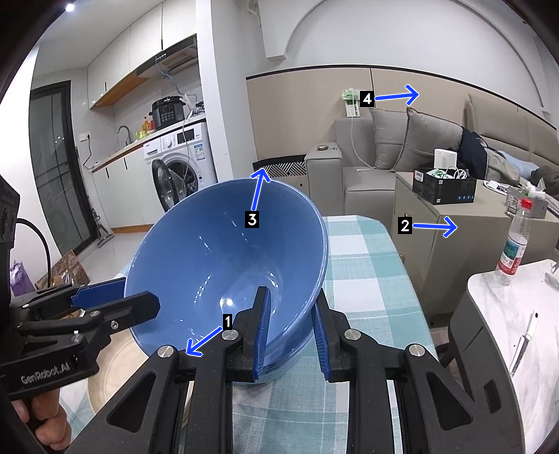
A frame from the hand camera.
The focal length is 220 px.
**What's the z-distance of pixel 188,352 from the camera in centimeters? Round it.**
7 cm

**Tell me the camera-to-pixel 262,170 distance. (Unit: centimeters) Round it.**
182 cm

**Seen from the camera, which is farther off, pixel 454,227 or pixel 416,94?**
pixel 416,94

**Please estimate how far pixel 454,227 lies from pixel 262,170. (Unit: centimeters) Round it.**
165 cm

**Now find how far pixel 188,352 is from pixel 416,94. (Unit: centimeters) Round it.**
203 cm

